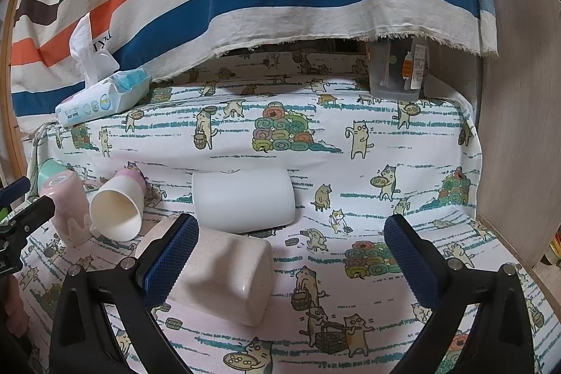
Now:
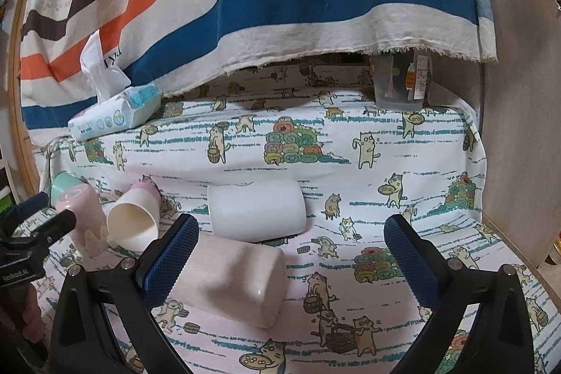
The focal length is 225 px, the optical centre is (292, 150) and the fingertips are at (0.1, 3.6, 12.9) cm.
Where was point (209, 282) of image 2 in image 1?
[192, 276]
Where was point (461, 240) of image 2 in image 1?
[455, 236]
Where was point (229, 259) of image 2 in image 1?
[214, 252]
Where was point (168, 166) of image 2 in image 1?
[154, 152]
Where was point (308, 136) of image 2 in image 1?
[299, 123]
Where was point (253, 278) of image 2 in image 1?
[239, 273]
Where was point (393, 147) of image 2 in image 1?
[388, 137]
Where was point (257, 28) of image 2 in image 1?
[250, 10]
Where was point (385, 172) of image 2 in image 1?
[378, 163]
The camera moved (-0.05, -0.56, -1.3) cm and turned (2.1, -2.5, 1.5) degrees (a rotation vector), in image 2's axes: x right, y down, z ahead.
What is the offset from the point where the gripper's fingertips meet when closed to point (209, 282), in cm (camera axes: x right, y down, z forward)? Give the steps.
Match in image 1: (192, 276)
Lens distortion: too large to triangulate
Depth ≈ 14.4 cm
Right of the camera ≈ -6.4 cm
Down from the camera ≈ 10.2 cm
From the fingertips = (right, down, depth) - fingertips = (-6.4, 10.2, 14.4) - (0.1, 3.6, 12.9) = (-6.5, 6.6, 1.5) cm
Between the fingers? no
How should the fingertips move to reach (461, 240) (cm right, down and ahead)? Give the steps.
Match in image 1: (455, 236)
Lens distortion: too large to triangulate
Depth ≈ 22.3 cm
Right of the camera ≈ 23.1 cm
Down from the camera ≈ 12.3 cm
From the fingertips = (right, down, depth) - fingertips = (23.1, 12.3, 22.3) - (0.1, 3.6, 12.9) = (23.0, 8.7, 9.4) cm
Between the fingers? no
